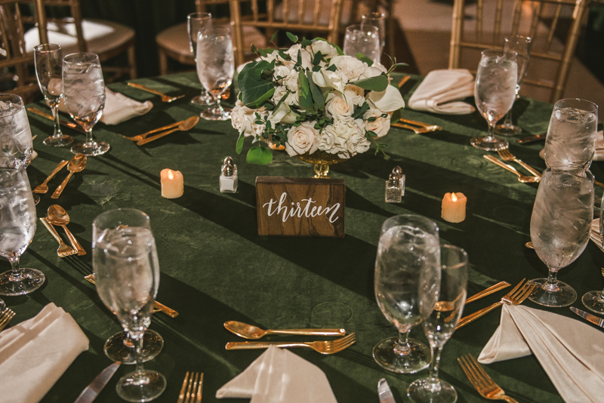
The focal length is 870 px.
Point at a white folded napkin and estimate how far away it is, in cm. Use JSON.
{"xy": [119, 108], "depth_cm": 171.2}
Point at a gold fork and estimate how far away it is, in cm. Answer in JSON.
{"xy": [310, 345], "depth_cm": 114.7}
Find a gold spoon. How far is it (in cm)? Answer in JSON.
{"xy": [260, 333], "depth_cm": 116.3}
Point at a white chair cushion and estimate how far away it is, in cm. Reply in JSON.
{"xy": [91, 35], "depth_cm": 286.1}
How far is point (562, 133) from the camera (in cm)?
140.7
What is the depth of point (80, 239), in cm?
134.0
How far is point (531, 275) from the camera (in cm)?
128.6
